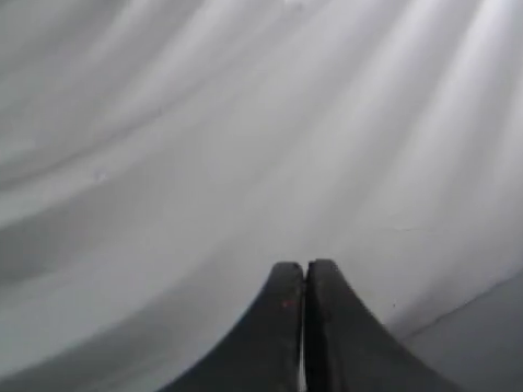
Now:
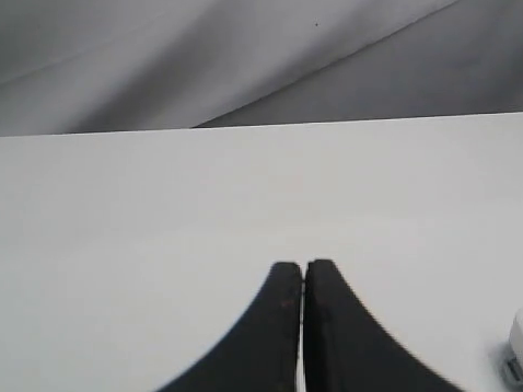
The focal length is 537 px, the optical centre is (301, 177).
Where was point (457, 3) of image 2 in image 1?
[520, 275]
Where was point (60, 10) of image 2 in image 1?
[182, 324]
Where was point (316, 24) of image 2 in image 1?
[393, 306]
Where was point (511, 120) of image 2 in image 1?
out of view
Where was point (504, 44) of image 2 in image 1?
out of view
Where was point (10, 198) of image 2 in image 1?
out of view
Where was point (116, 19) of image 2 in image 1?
[225, 324]
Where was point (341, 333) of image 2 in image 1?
on the gripper
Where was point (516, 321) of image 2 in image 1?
out of view
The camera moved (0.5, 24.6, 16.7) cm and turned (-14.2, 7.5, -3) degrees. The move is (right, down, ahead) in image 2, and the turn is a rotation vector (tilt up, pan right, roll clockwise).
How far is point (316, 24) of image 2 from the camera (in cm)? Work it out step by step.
In image 1: (393, 306)
Lens distortion: small
Without the rotation = (393, 306) rotated by (14.2, -7.5, 3) degrees = (317, 172)
Shift in y = 172 - 24 = 148 px
Pixels from centre = 172 - 177 = -5 px
Depth = (focal length * move down - pixels from centre * move ahead) / shift = (537 * 24.6 - (-5) * 16.7) / 148 = (13210.2 - (-83.5)) / 148 = 13293.7 / 148 = 89.8 cm
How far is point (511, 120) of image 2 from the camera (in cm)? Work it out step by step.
In image 1: out of view, so can't triangulate
Estimated depth ~ 70.8 cm
